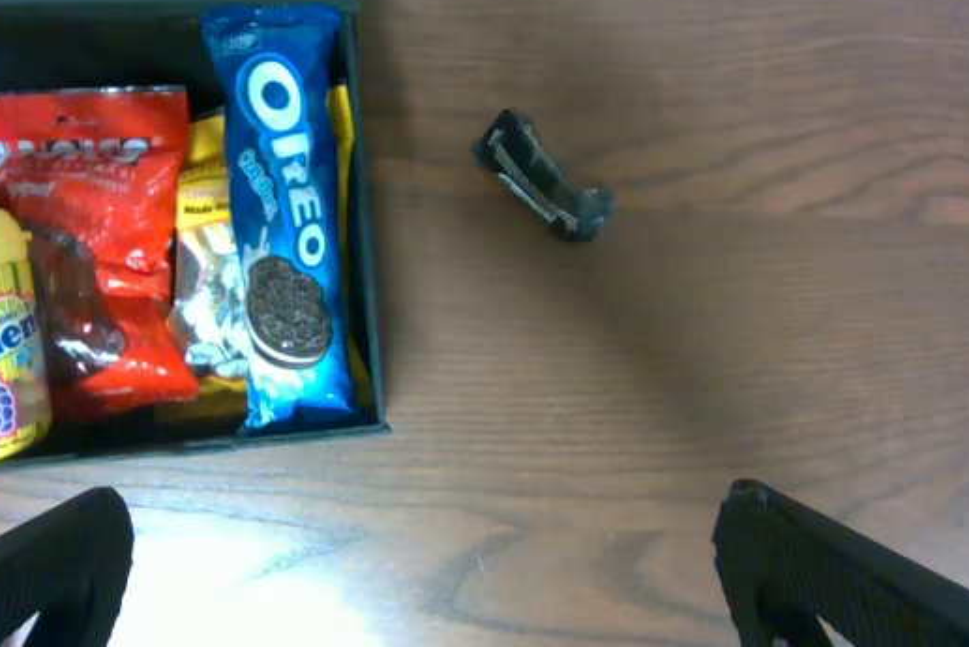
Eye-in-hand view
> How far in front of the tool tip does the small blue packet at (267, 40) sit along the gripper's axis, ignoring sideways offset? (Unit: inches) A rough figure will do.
8
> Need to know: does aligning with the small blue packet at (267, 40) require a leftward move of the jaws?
yep
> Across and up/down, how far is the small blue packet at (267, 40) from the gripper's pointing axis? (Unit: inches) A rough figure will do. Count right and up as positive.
[-2, 3]
